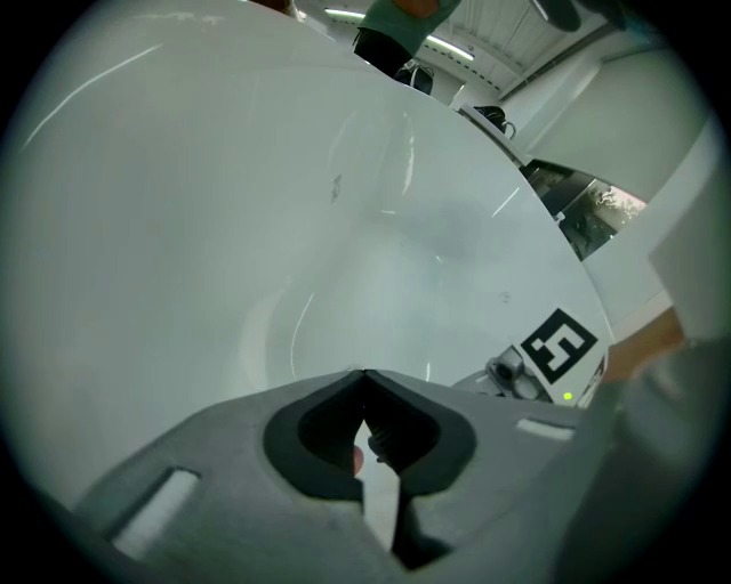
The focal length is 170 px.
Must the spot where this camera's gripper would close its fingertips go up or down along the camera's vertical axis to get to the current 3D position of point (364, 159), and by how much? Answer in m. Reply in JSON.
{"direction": "up", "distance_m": 0.394}

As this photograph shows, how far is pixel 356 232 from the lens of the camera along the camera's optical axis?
559mm

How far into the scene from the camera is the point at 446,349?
425 mm

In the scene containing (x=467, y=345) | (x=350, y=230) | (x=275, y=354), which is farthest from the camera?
(x=350, y=230)

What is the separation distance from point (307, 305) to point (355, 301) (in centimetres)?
12.9

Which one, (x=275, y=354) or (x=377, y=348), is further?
(x=377, y=348)

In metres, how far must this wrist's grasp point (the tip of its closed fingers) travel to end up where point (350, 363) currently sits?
0.285

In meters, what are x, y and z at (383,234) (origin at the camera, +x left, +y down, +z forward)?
(-0.067, -0.208, 0.627)

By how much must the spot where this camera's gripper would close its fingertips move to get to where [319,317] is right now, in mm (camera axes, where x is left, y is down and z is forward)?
(111, 10, 267)

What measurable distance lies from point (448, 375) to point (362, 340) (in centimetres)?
23.6

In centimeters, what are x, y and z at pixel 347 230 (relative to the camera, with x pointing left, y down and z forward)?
(5.3, -18.1, 51.4)

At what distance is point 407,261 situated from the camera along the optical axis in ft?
1.992

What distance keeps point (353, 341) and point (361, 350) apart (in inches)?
1.13

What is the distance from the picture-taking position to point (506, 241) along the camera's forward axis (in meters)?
0.475

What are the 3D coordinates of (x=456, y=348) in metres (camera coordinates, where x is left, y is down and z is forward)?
(-0.243, 0.157, 0.417)

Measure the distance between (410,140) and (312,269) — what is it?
678mm

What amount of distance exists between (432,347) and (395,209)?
0.552m

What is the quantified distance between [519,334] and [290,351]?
520 mm

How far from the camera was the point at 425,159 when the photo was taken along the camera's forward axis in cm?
61.7

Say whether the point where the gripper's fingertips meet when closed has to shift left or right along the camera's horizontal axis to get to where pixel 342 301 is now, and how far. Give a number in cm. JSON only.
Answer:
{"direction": "left", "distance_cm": 6.6}

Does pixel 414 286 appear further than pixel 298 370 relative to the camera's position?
Yes

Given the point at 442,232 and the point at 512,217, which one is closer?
the point at 512,217

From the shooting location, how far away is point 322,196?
1.031ft

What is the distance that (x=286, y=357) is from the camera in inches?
12.31

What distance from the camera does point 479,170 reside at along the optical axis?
586 millimetres

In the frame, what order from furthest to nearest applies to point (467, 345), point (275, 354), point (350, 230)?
point (350, 230), point (467, 345), point (275, 354)

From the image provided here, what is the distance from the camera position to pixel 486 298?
44.4 centimetres
